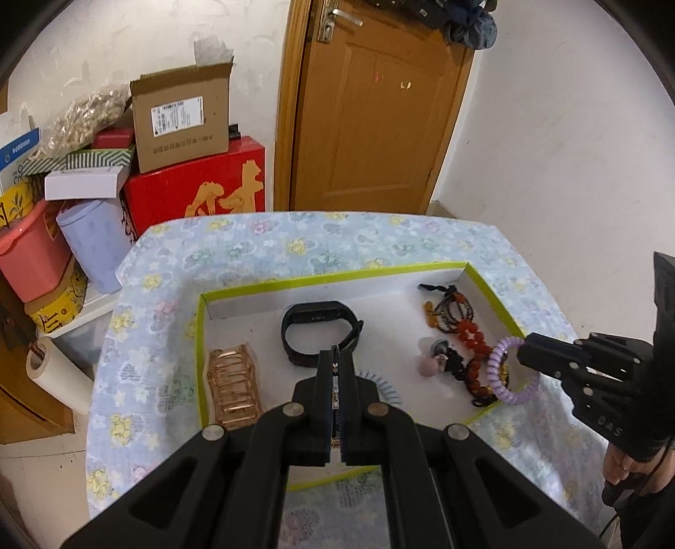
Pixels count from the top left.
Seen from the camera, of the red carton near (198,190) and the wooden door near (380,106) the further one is the wooden door.
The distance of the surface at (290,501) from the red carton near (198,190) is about 27 inches.
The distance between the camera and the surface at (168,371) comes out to 7 inches.
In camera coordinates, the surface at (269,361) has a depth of 8 inches.
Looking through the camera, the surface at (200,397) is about 5 inches away.
